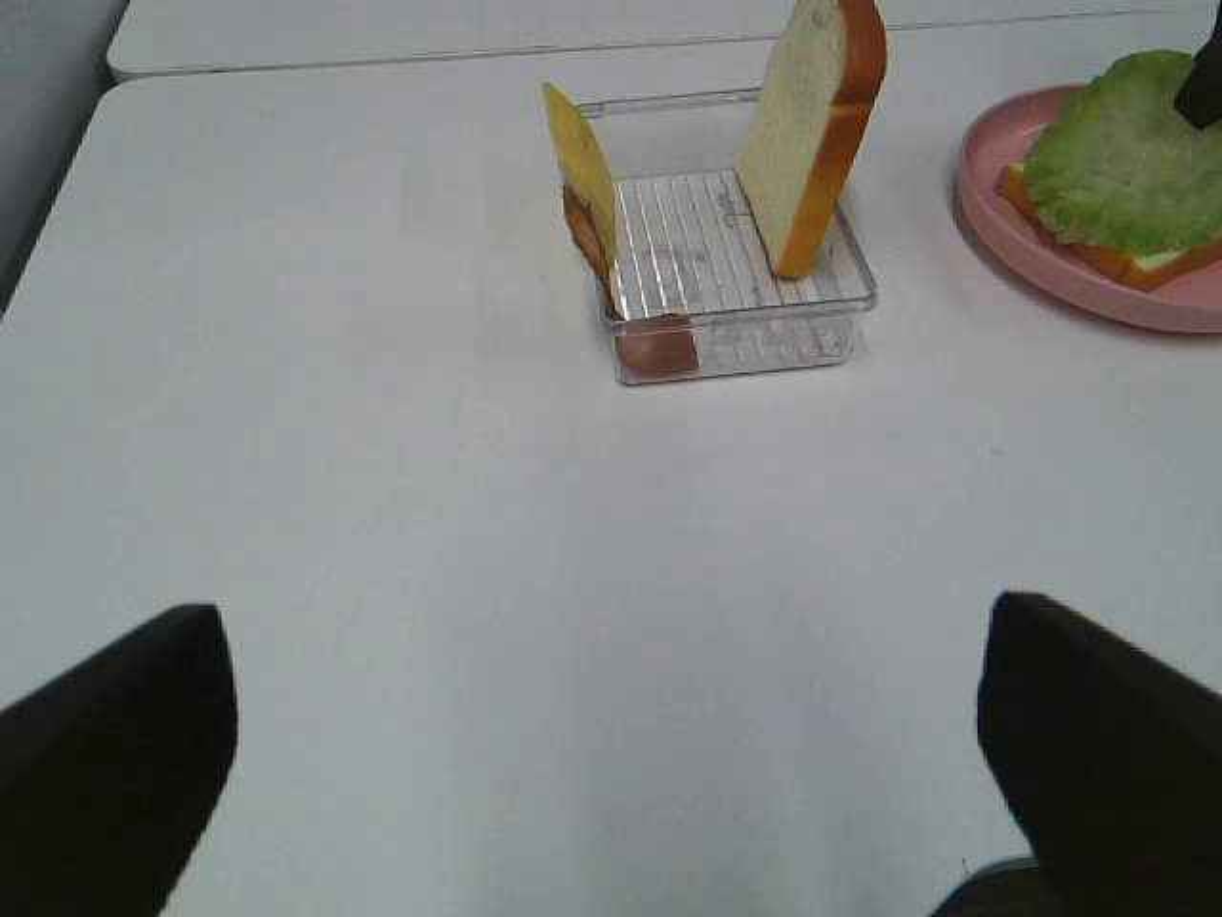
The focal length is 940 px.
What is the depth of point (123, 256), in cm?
54.8
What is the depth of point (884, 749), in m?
0.359
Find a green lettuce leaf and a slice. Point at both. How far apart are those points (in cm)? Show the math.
Green lettuce leaf: at (1121, 176), depth ≈ 51.2 cm
Slice: at (825, 71), depth ≈ 46.5 cm
Offset in the image plane ≈ 17.4 cm
Depth offset = 51.2 − 46.5 = 4.7 cm
Distance = √(offset in the image plane² + depth offset²) = √(17.4² + 4.7²) = 18.0 cm
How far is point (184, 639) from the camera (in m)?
0.106
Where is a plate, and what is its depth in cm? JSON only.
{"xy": [1186, 304], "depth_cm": 47.4}
